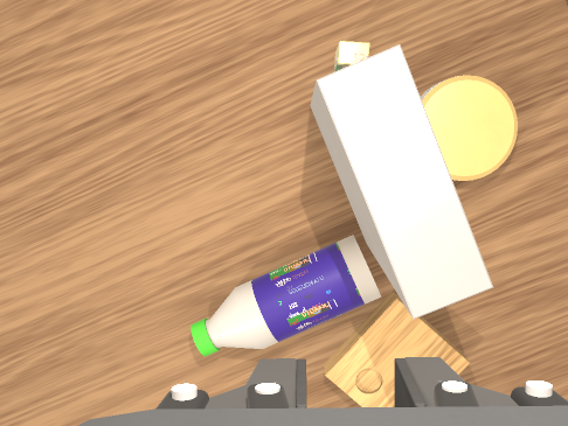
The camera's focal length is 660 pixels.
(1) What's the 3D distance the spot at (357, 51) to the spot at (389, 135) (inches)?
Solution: 7.6 in
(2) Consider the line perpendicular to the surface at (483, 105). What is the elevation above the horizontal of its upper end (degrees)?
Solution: 90 deg
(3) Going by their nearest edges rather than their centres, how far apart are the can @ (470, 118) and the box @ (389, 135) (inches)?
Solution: 0.9 in
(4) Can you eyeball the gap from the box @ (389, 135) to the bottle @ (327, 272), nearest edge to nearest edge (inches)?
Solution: 0.3 in
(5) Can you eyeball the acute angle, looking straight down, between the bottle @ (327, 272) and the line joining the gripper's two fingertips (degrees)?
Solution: 24 deg
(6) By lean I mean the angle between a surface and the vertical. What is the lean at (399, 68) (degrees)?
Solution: 90 deg
